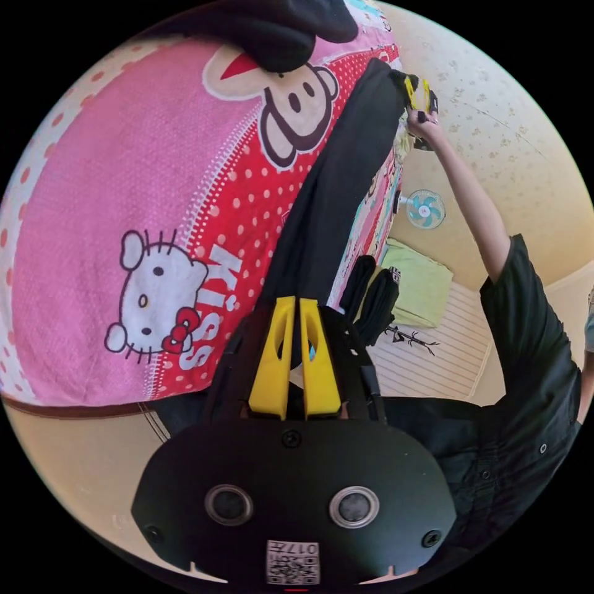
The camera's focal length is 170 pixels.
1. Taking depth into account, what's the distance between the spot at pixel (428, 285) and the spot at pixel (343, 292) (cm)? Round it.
~218 centimetres
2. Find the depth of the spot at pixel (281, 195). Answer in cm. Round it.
~17 centimetres
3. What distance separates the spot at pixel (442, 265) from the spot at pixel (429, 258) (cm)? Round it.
~25 centimetres
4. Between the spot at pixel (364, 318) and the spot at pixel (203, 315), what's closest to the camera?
the spot at pixel (203, 315)
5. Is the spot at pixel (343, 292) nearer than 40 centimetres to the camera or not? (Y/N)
N
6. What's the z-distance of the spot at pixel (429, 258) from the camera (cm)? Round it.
~209 centimetres
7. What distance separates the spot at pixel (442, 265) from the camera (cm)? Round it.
~203 centimetres
